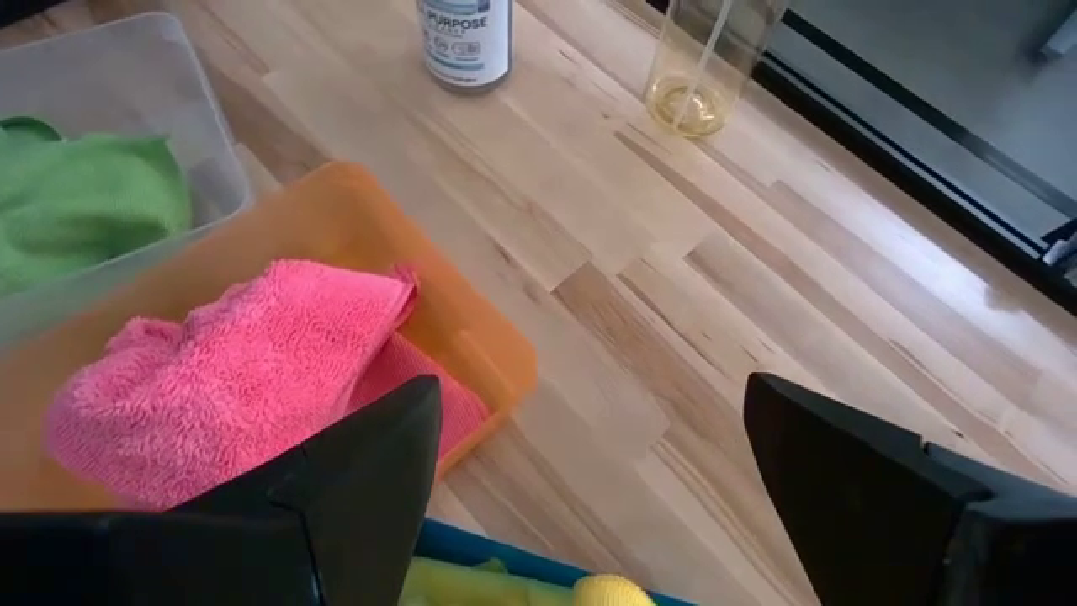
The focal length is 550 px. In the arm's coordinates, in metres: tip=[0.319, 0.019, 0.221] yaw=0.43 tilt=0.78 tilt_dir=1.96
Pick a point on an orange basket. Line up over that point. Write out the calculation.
Orange basket: at (330, 221)
Where the gripper would land: (553, 501)
Offset right in the image ≈ -0.147 m
Offset up in the image ≈ 0.170 m
Image right, in the arm's axes = (cos(yaw), sin(yaw)) = (cos(0.43), sin(0.43)) = (0.909, 0.417)
Image up, in the arm's axes = (-sin(yaw), cos(yaw)) = (-0.417, 0.909)
Move = offset right × image right + offset up × image up = -0.147 × (0.909, 0.417) + 0.170 × (-0.417, 0.909) = (-0.205, 0.093) m
New position = tip + move = (0.319, 0.019) + (-0.205, 0.093) = (0.114, 0.112) m
Length of the move = √((-0.205)² + 0.093²) = 0.225 m
Already lined up (within 0.02 m)? 0.225 ≥ 0.02, so no
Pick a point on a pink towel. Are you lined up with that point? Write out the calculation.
Pink towel: at (207, 393)
Where the gripper would land: (553, 501)
Offset right in the image ≈ -0.152 m
Offset up in the image ≈ 0.033 m
Image right, in the arm's axes = (cos(yaw), sin(yaw)) = (cos(0.43), sin(0.43)) = (0.909, 0.417)
Image up, in the arm's axes = (-sin(yaw), cos(yaw)) = (-0.417, 0.909)
Move = offset right × image right + offset up × image up = -0.152 × (0.909, 0.417) + 0.033 × (-0.417, 0.909) = (-0.152, -0.033) m
New position = tip + move = (0.319, 0.019) + (-0.152, -0.033) = (0.167, -0.014) m
Length of the move = √((-0.152)² + (-0.033)²) = 0.156 m
Lined up (within 0.02 m)? 0.156 ≥ 0.02, so no
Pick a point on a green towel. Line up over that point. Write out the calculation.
Green towel: at (95, 196)
Where the gripper would land: (553, 501)
Offset right in the image ≈ -0.278 m
Offset up in the image ≈ 0.167 m
Image right, in the arm's axes = (cos(yaw), sin(yaw)) = (cos(0.43), sin(0.43)) = (0.909, 0.417)
Image up, in the arm's axes = (-sin(yaw), cos(yaw)) = (-0.417, 0.909)
Move = offset right × image right + offset up × image up = -0.278 × (0.909, 0.417) + 0.167 × (-0.417, 0.909) = (-0.322, 0.036) m
New position = tip + move = (0.319, 0.019) + (-0.322, 0.036) = (-0.003, 0.055) m
Length of the move = √((-0.322)² + 0.036²) = 0.324 m
Already lined up (within 0.02 m)? 0.324 ≥ 0.02, so no
